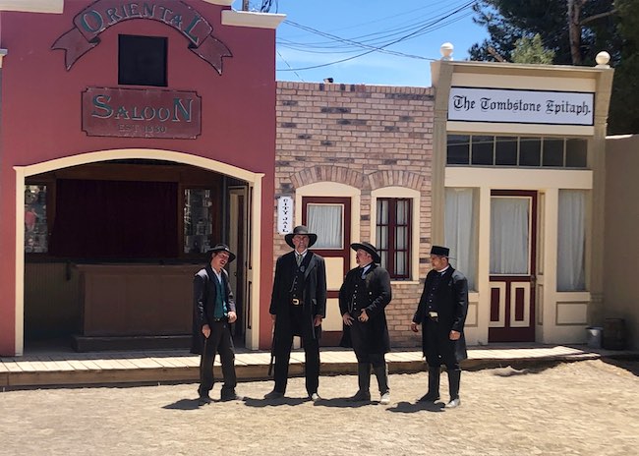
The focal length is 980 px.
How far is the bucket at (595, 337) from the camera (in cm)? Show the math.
Edge pixels: (595, 326), (595, 348)
True size ≈ 31.9 cm
Size in pixels = 348 − 326 = 22 px
Distance from the camera = focal length × true size / size in pixels = 980 × 31.9 / 22 = 1421.0 cm
